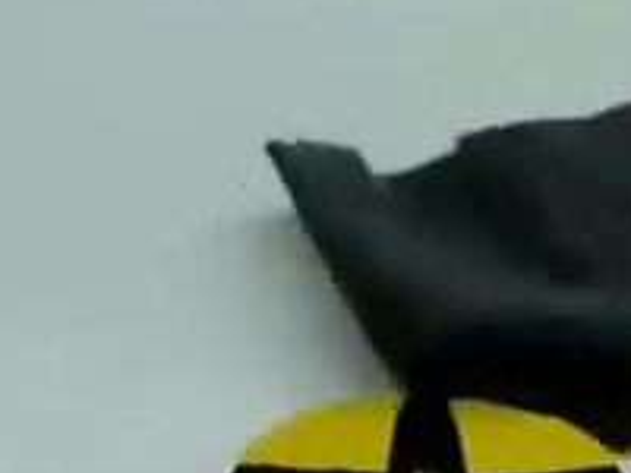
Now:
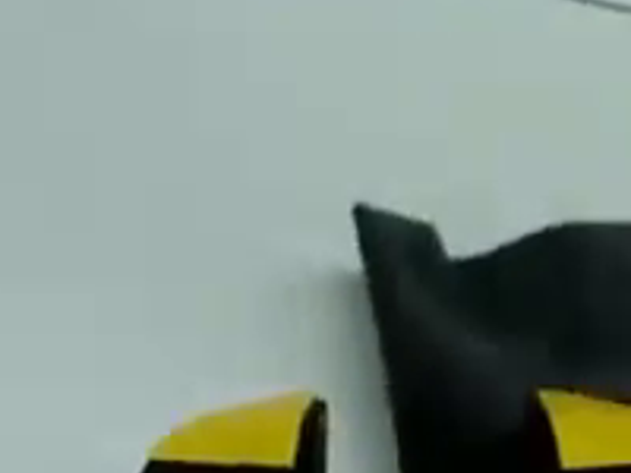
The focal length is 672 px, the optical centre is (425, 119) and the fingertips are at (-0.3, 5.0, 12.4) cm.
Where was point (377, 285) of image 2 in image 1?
[309, 220]
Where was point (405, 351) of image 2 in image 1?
[359, 281]
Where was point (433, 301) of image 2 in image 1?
[376, 227]
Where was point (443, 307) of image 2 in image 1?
[389, 231]
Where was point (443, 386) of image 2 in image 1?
[409, 311]
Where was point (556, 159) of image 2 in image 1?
[489, 65]
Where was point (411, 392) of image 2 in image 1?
[378, 319]
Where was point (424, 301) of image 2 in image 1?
[365, 229]
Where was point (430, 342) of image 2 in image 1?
[383, 270]
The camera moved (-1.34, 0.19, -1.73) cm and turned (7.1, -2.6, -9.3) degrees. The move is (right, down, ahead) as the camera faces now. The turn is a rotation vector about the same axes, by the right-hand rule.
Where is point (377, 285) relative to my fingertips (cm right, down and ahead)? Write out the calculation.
Same point in image 1: (309, 220)
Lens distortion: small
Without the rotation = (309, 220) rotated by (-7.1, 2.6, 9.3) degrees = (316, 288)
Shift in x = 316 − 377 = -61 px
Pixels from centre = 316 − 425 = -109 px
Depth = (focal length × move right − pixels from centre × move ahead) ÷ shift = (672 × (-1.34) − (-109) × (-1.73)) ÷ (-61) = (-900.48 − 188.57) ÷ (-61) = -1089.05 ÷ (-61) = 17.9 cm
Right of the camera = (x − centre x) × depth ÷ focal length = (377 − 425) × 17.9 ÷ 672 = -1.3 cm
Down from the camera = (y − centre y) × depth ÷ focal length = (285 − 119) × 17.9 ÷ 672 = 4.4 cm
Offset = (right, down, depth) − fingertips = (-1.3, 4.4, 17.9) − (-0.3, 5.0, 12.4) = (-1.0, -0.6, 5.5) cm
Between the fingers? no
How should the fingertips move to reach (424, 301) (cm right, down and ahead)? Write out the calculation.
Same point in image 1: (365, 229)
Lens distortion: small
Without the rotation = (365, 229) rotated by (-7.1, 2.6, 9.3) degrees = (370, 307)
Shift in x = 370 − 424 = -54 px
Pixels from centre = 370 − 425 = -55 px
Depth = (focal length × move right − pixels from centre × move ahead) ÷ shift = (672 × (-1.34) − (-55) × (-1.73)) ÷ (-54) = (-900.48 − 95.15) ÷ (-54) = -995.63 ÷ (-54) = 18.4 cm
Right of the camera = (x − centre x) × depth ÷ focal length = (424 − 425) × 18.4 ÷ 672 = 0.0 cm
Down from the camera = (y − centre y) × depth ÷ focal length = (301 − 119) × 18.4 ÷ 672 = 5.0 cm
Offset = (right, down, depth) − fingertips = (0.0, 5.0, 18.4) − (-0.3, 5.0, 12.4) = (0.3, 0.0, 6.0) cm
Between the fingers? no
